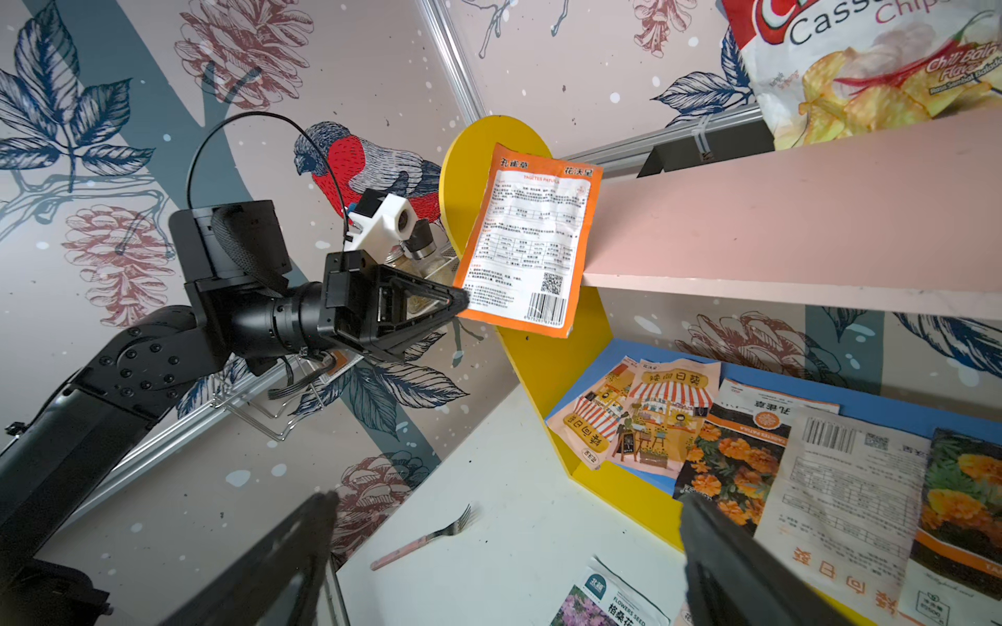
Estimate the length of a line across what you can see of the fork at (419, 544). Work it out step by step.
Actual size ≈ 17.0 cm
Edge pixels: (388, 563), (471, 514)
Size in pixels = √((471 − 388)² + (563 − 514)²) = 96 px
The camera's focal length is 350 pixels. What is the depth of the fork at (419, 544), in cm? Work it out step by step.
Depth = focal length × actual size / size in pixels = 350 × 17.0 / 96 = 62.0 cm
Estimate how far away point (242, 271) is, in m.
0.280
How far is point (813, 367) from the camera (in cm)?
57.0
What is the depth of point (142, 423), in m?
0.259
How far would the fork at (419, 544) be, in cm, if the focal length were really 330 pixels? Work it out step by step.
Depth = focal length × actual size / size in pixels = 330 × 17.0 / 96 = 58.4 cm
